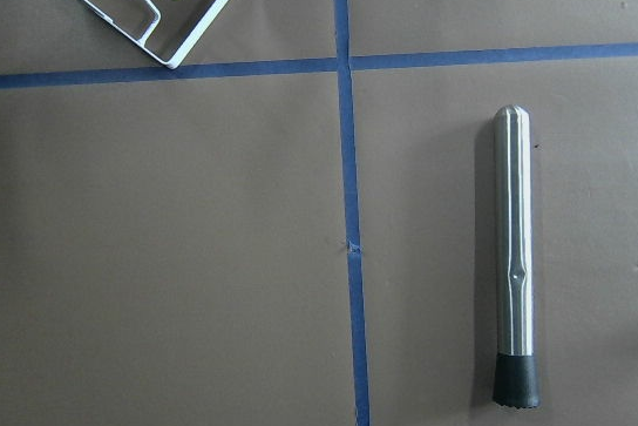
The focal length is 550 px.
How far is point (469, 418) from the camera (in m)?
0.396
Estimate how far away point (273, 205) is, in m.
0.394
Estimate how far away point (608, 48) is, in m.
0.397
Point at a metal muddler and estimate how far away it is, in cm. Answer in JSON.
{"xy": [516, 383], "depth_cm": 37.4}
